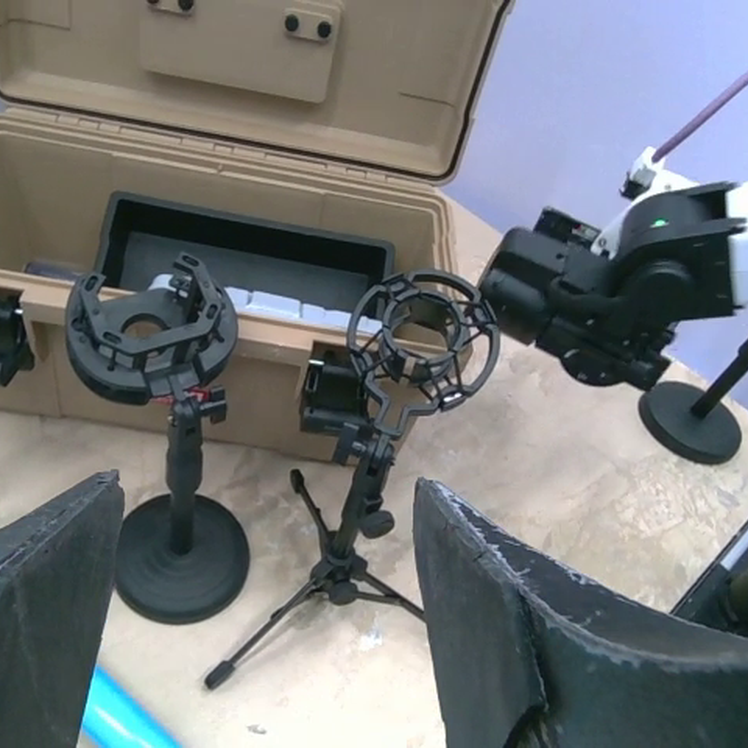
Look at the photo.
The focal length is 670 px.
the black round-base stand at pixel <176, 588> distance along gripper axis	5 in
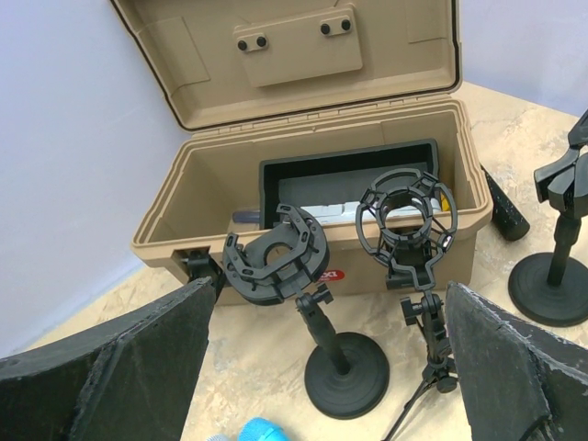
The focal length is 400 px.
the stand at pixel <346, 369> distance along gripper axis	4 in
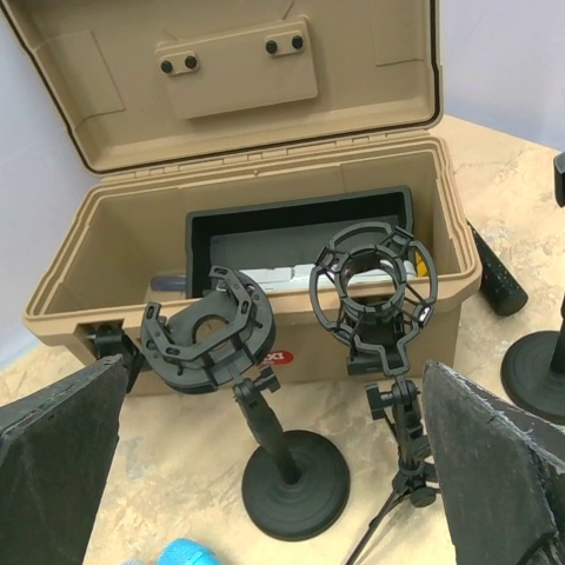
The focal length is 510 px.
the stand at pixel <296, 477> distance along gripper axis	4 in
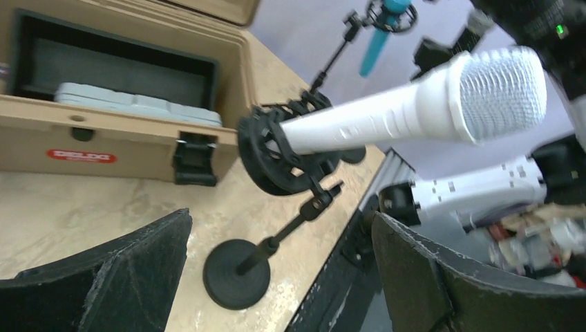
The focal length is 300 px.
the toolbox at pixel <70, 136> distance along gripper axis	7 in
